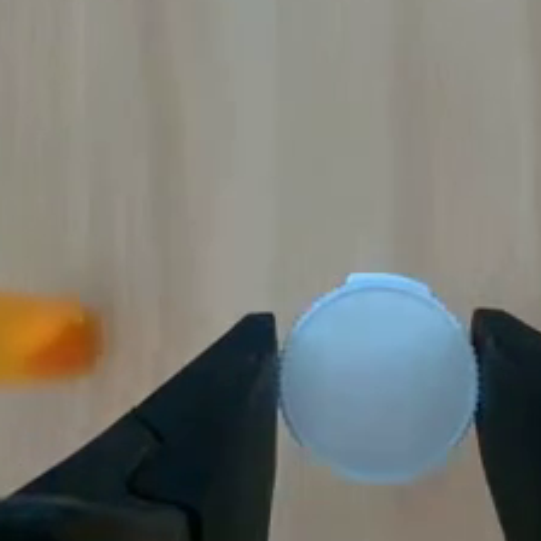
Give me the width of the white cap @ <380, 375>, please. Report lengths in millimetres. Tell me briefly. It measures about 25 mm.
Estimate depth: the white cap @ <380, 375>. Report lengths in millimetres. Tell me briefly. It's roughly 99 mm from the lens.
